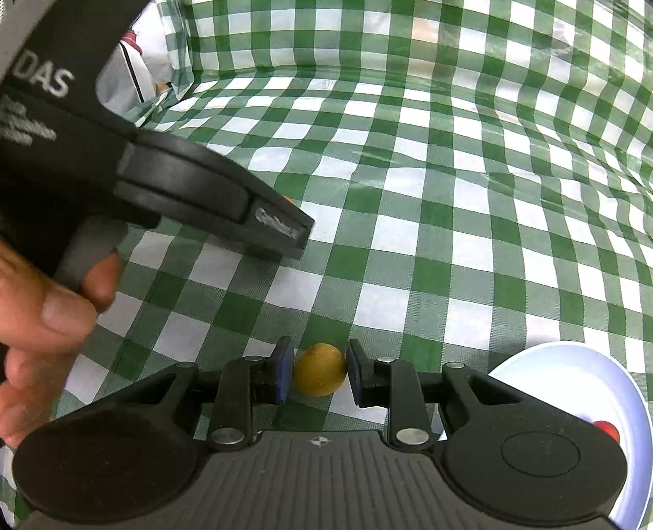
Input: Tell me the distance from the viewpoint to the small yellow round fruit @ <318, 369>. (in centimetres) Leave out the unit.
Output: 13.1
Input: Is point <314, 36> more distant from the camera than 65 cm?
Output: no
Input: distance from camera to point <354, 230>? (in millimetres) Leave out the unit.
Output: 236
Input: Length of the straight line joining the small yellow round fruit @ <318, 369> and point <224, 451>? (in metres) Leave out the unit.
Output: 0.082
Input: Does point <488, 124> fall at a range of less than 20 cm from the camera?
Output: no
